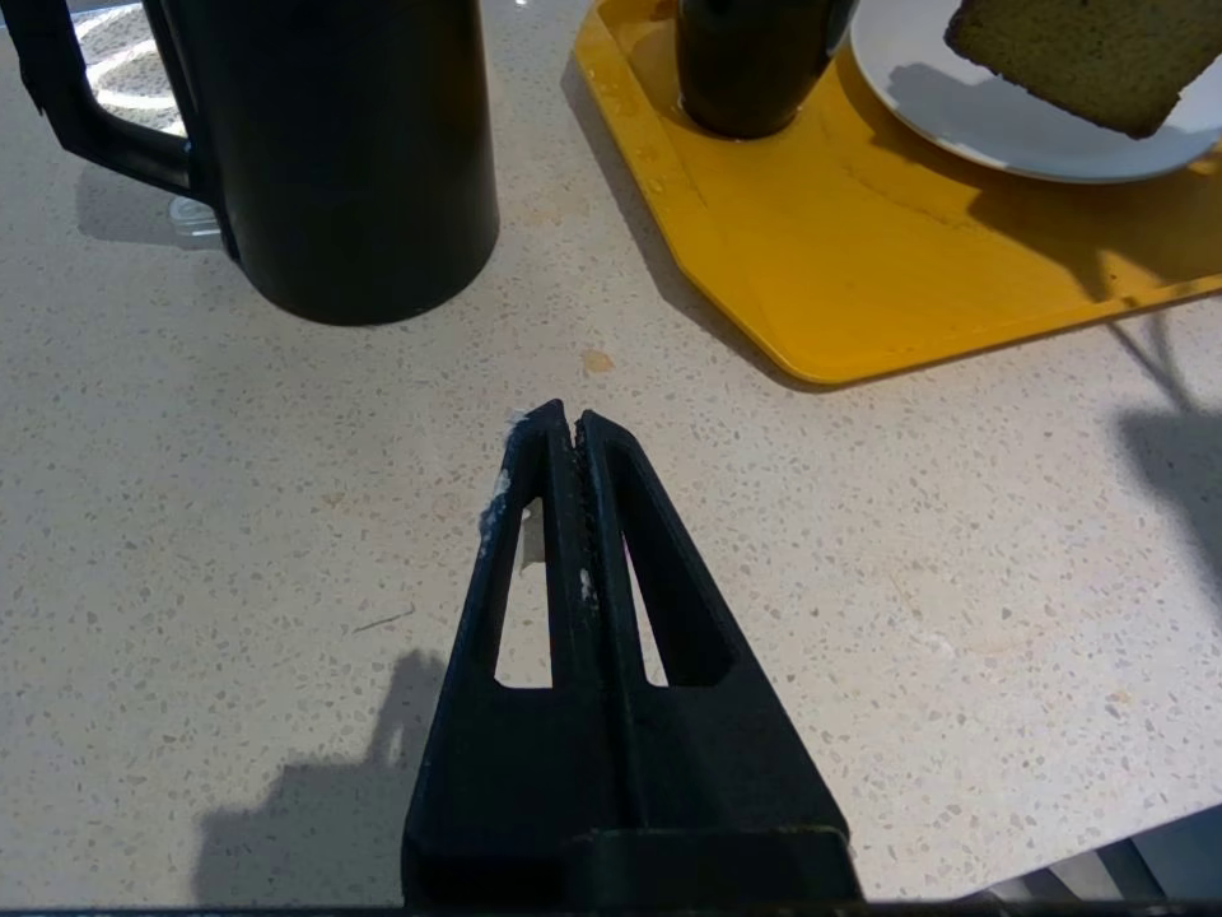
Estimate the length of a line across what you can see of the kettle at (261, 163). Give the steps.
Actual size ≈ 17.4 cm
Edge pixels: (93, 163), (493, 163)
Size in pixels = 493 - 93 = 400 px
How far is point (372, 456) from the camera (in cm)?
36.0
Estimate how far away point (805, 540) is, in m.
0.339
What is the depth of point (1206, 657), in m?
0.315
